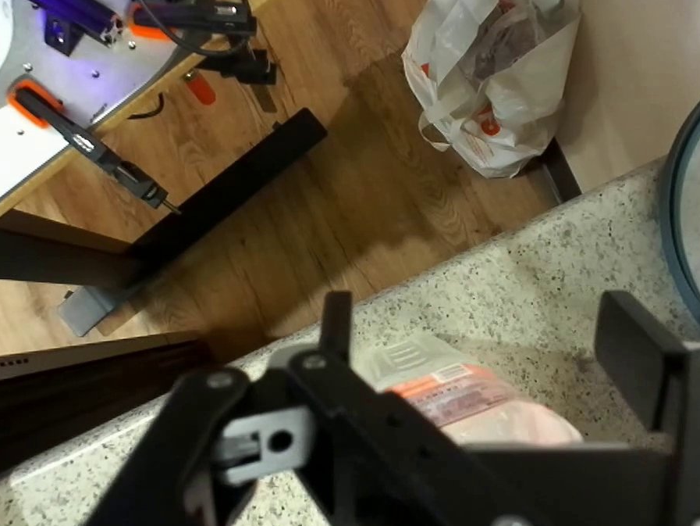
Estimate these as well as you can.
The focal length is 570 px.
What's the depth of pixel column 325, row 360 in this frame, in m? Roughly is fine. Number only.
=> 0.12
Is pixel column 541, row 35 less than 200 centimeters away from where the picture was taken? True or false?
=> True.
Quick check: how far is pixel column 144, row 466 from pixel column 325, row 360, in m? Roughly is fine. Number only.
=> 0.04
